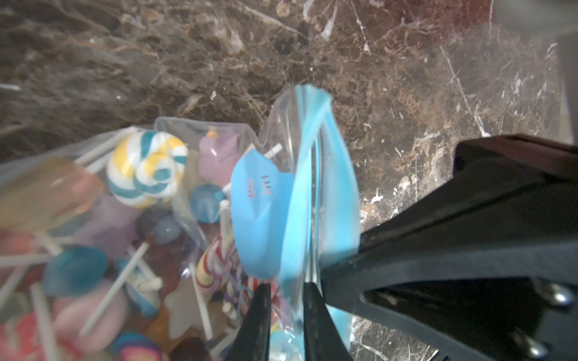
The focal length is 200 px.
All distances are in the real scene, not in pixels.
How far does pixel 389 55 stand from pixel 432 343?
169 mm

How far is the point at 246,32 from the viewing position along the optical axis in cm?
10.5

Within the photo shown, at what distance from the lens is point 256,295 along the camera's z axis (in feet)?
0.28

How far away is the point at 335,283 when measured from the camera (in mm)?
79

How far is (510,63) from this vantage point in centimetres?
25.7

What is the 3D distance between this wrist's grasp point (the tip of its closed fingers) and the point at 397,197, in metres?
0.13

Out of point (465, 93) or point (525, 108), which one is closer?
point (465, 93)

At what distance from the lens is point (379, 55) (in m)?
0.15

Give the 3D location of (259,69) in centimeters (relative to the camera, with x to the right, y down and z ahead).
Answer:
(-1.4, -5.6, 10.9)

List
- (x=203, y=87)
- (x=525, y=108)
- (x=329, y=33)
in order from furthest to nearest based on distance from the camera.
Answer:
1. (x=525, y=108)
2. (x=329, y=33)
3. (x=203, y=87)

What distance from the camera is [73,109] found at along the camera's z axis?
7.7 centimetres

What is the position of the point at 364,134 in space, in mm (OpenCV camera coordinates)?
(57, -32, 148)

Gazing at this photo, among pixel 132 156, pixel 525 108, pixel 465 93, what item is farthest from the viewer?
pixel 525 108

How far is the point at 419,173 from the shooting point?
0.602 feet

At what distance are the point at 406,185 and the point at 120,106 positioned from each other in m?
0.20

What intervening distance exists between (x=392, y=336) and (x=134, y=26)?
0.27m

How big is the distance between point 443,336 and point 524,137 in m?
0.09

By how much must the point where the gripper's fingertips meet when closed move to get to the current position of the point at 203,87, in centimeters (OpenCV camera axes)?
(-4.0, -9.3, 0.2)

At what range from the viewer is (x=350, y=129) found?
0.14m

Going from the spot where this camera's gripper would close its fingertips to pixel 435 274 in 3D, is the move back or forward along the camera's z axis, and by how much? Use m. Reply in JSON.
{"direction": "back", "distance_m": 0.031}

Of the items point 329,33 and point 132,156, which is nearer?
point 132,156

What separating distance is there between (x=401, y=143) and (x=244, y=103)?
13.4cm

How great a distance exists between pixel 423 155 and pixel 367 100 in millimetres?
82

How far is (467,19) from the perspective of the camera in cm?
20.3

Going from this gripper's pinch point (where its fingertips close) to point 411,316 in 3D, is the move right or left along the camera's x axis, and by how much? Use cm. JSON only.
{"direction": "right", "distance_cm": 4.7}

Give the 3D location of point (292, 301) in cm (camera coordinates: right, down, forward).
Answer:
(0.3, 4.8, 8.6)

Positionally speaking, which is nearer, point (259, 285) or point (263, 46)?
point (259, 285)
